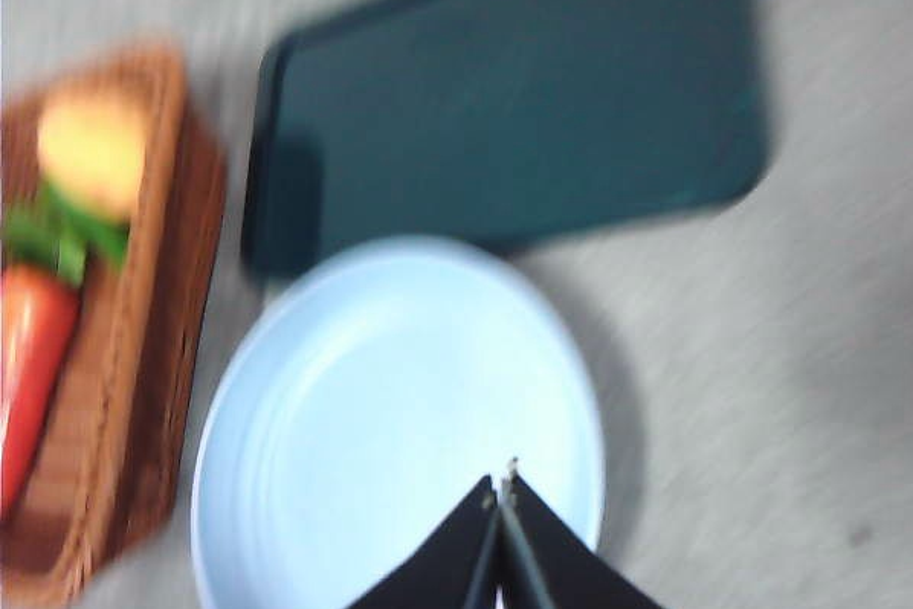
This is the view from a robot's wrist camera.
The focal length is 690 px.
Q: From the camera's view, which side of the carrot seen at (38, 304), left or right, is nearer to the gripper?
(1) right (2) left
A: 1
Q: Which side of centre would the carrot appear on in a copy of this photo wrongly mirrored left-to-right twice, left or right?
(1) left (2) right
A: 1
